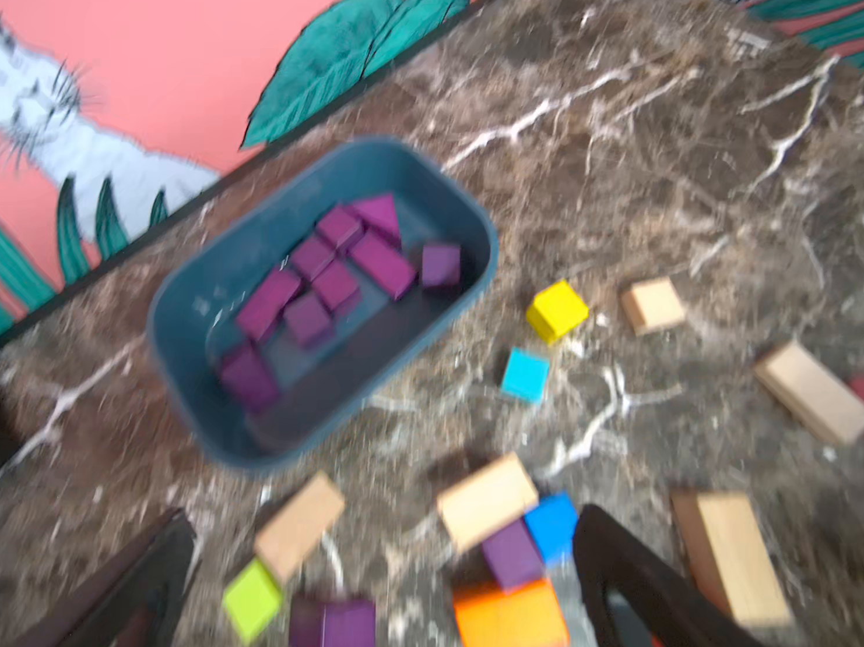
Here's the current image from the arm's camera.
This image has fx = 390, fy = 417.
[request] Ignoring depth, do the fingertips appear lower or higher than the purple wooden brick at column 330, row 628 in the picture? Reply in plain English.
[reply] The fingertips are higher in the picture.
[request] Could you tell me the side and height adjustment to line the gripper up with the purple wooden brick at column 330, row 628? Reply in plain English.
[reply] 3.1cm to the left and 18.5cm down in the gripper's own frame.
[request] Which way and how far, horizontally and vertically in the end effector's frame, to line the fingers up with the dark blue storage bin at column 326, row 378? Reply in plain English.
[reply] To center the dark blue storage bin at column 326, row 378 on the tool axis, the gripper moves 4.4cm to the left and 10.6cm down.
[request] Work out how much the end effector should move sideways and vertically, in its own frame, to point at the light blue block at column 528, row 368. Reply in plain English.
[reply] Aligning the claw with the light blue block at column 528, row 368 in the gripper's frame takes 11.0cm to the right and 8.4cm down.
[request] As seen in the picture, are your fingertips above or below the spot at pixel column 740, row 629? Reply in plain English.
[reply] The fingertips appear above the spot at pixel column 740, row 629 in the picture.
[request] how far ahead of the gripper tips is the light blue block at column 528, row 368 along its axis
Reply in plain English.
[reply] The light blue block at column 528, row 368: 17.8cm.
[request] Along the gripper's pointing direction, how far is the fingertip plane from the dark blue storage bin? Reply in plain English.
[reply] Around 19.6cm forward.
